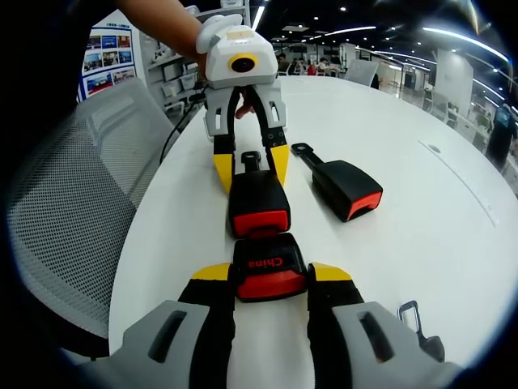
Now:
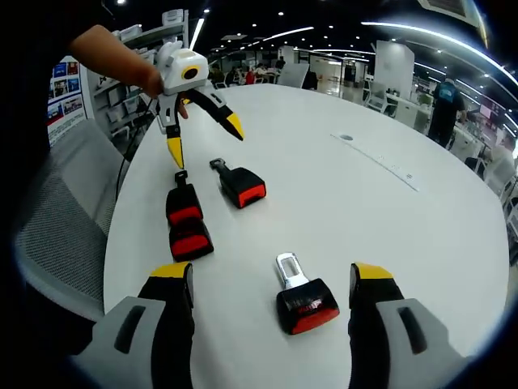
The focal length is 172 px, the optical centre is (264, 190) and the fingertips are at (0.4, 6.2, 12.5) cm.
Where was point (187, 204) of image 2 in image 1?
[268, 205]
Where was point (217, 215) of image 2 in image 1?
[310, 227]
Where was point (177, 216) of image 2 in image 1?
[250, 222]
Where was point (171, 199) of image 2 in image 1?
[239, 191]
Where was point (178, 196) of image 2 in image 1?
[250, 188]
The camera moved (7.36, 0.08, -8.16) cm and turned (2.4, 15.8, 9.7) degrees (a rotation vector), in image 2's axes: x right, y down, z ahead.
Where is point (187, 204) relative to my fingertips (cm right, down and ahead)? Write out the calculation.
Same point in image 1: (268, 205)
Lens distortion: too large to triangulate
Depth: about 21.6 cm
Right of the camera: about -10.5 cm
Down from the camera: about 1.9 cm
Offset = (right, down, depth) - fingertips = (-10.5, 1.9, 21.6) - (0.4, 6.2, 12.5) = (-10.9, -4.3, 9.1) cm
Would closing now pinch that exact spot? no
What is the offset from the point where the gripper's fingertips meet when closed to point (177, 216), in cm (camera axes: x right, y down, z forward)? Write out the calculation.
Same point in image 1: (250, 222)
Lens distortion: too large to triangulate
Depth: about 20.6 cm
Right of the camera: about -11.6 cm
Down from the camera: about 3.5 cm
Offset = (right, down, depth) - fingertips = (-11.6, 3.5, 20.6) - (0.4, 6.2, 12.5) = (-12.0, -2.7, 8.1) cm
Would closing now pinch that exact spot? no
